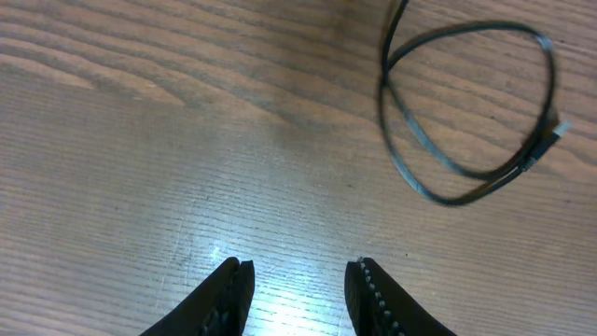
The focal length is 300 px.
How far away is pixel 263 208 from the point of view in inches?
8.52

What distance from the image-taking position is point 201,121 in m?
0.208

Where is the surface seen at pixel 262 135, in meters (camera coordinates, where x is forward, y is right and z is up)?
(0.211, -0.027, 0.023)

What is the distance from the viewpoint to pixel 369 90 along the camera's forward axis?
21.1 cm

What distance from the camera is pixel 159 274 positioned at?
0.217 metres

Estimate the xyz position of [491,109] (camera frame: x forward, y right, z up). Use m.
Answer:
(0.217, 0.137, 0.043)

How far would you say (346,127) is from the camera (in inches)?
8.40

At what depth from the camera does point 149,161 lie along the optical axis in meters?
0.209

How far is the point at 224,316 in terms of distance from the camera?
0.080 m

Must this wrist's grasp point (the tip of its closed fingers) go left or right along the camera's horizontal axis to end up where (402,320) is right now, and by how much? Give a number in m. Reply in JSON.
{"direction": "right", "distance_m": 0.022}

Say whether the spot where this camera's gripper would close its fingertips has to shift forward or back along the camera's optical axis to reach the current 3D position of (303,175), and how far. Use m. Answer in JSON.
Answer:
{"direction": "forward", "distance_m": 0.120}

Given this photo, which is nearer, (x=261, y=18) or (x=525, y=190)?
(x=261, y=18)

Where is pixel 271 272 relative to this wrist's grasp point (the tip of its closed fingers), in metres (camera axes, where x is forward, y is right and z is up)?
(0.126, -0.021, -0.042)

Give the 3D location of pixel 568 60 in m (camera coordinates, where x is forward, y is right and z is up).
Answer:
(0.216, 0.192, 0.078)

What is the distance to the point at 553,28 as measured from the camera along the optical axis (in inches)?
8.39

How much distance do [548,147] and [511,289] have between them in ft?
0.366

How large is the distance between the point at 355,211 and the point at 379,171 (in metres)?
0.033

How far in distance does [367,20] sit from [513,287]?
22.9 cm

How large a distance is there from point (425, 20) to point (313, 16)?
0.078m

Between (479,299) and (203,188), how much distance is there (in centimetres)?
22.5

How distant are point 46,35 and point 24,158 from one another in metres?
0.083

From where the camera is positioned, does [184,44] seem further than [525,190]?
No

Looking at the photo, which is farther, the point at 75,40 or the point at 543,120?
the point at 543,120

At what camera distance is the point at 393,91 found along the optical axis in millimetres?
211

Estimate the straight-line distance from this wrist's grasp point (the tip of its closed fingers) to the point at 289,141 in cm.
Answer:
12.9
